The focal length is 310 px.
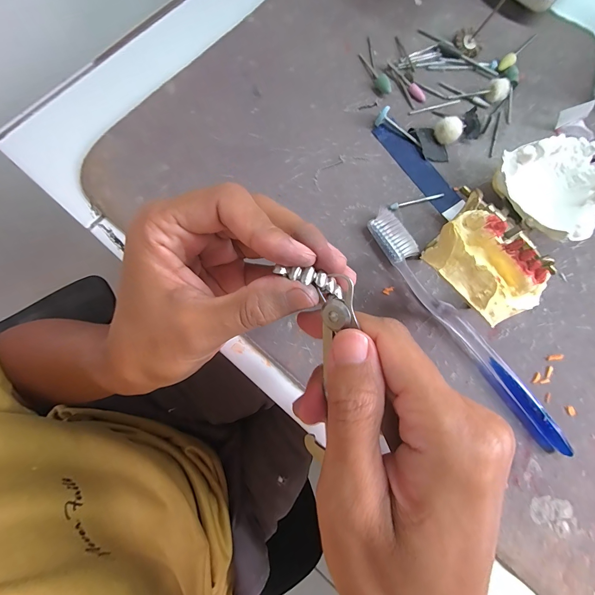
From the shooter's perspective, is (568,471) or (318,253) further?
(568,471)

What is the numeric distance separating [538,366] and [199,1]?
39.6cm

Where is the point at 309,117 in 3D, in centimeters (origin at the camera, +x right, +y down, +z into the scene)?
(0.9, -14.1, 24.1)

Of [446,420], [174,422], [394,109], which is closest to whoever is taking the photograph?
[446,420]

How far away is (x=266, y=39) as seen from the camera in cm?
25.1

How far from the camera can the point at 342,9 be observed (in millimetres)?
261

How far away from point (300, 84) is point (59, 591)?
0.374 meters

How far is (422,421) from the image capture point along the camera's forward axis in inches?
3.92

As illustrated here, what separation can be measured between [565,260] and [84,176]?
0.352 m

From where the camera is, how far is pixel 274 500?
0.402 metres

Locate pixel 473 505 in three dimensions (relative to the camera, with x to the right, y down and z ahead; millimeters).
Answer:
(51, 61, 90)

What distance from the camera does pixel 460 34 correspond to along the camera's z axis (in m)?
0.258

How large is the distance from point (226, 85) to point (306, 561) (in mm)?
670

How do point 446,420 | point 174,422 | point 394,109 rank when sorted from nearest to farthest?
point 446,420, point 394,109, point 174,422

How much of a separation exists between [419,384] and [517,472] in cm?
15.3

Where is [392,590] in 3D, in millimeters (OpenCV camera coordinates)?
(29, 90, 94)

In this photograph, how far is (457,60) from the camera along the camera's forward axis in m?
0.255

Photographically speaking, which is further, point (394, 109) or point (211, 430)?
point (211, 430)

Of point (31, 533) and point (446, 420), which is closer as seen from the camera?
point (446, 420)

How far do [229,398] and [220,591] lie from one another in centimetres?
21.9

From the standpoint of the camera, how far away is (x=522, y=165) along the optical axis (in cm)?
20.0

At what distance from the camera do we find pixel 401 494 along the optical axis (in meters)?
0.097

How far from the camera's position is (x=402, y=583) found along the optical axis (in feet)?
0.305
